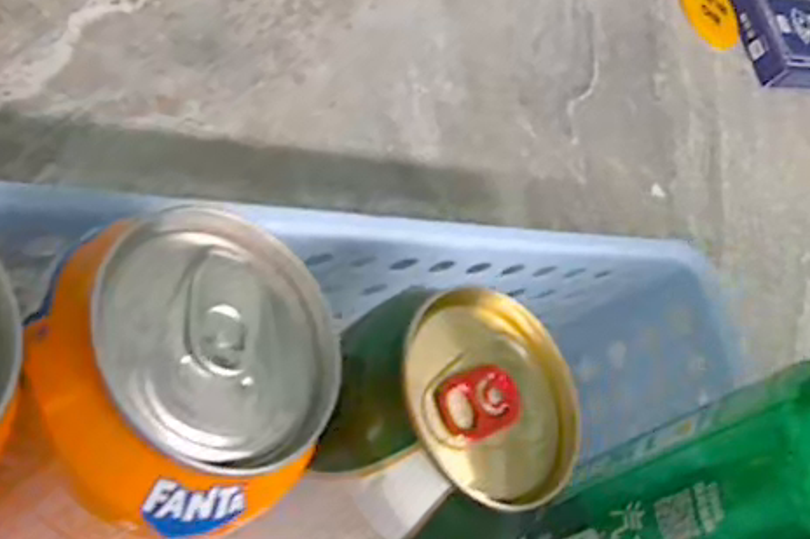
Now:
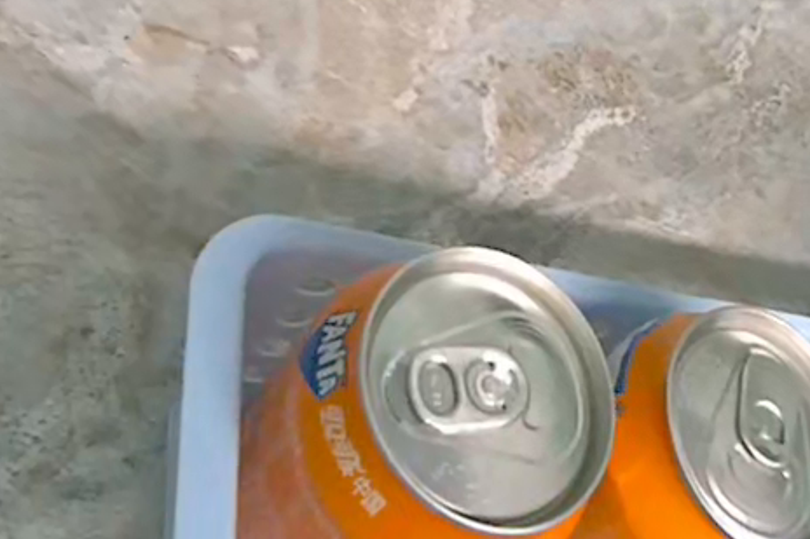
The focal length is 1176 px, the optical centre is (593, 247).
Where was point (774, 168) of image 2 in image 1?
[315, 52]
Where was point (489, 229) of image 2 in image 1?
out of view
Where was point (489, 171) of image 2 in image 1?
out of view
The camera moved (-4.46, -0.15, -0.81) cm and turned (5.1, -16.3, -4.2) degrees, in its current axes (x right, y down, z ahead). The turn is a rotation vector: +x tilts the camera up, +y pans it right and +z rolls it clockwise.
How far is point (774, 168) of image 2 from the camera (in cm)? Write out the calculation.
Same point in image 1: (315, 52)
Lens distortion: small, but non-square pixels can throw off triangulation
Estimated depth ≈ 47.8 cm
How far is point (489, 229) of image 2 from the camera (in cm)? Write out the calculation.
Same point in image 1: out of view, so can't triangulate
Estimated depth ≈ 38.8 cm
